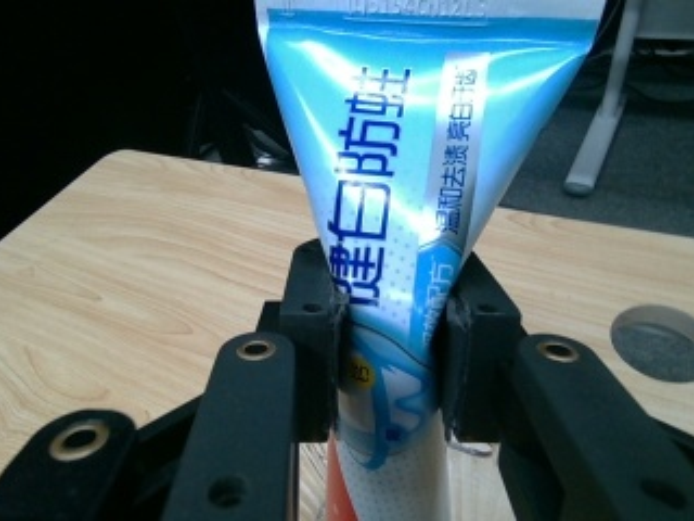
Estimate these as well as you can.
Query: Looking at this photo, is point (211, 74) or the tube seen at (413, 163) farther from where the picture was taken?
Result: point (211, 74)
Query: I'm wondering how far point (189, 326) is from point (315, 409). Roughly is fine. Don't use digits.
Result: two hundred seventy-one millimetres
